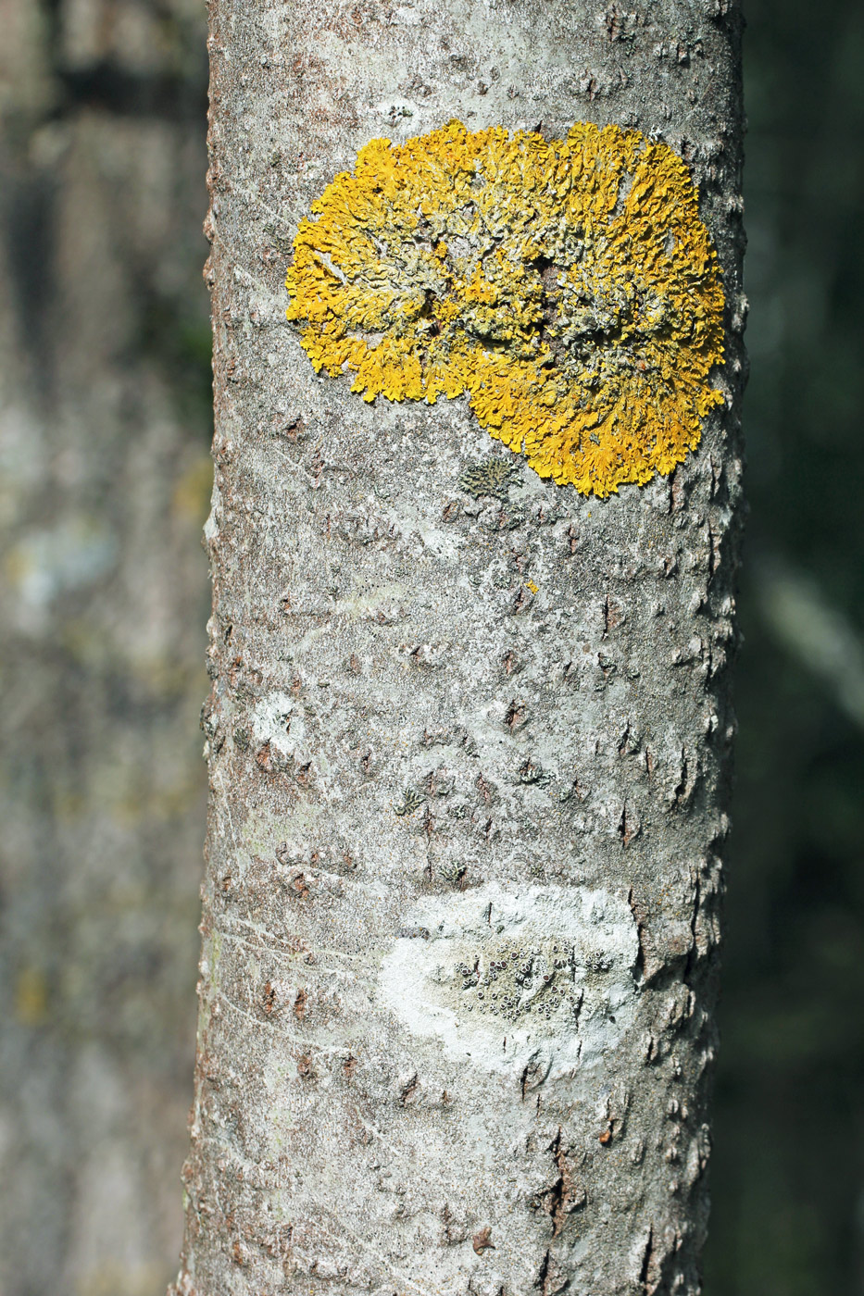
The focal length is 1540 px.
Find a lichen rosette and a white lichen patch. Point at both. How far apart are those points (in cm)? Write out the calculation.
Lichen rosette: pixel (524, 292), depth ≈ 26.7 cm
White lichen patch: pixel (515, 974), depth ≈ 27.4 cm
Offset across the image ≈ 12.0 cm
Depth offset = 27.4 − 26.7 = 0.7 cm
Distance = √(offset across the image² + depth offset²) = √(12.0² + 0.7²) = 12.0 cm
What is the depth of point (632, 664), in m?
0.274
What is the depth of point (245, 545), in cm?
28.6
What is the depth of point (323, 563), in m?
0.274
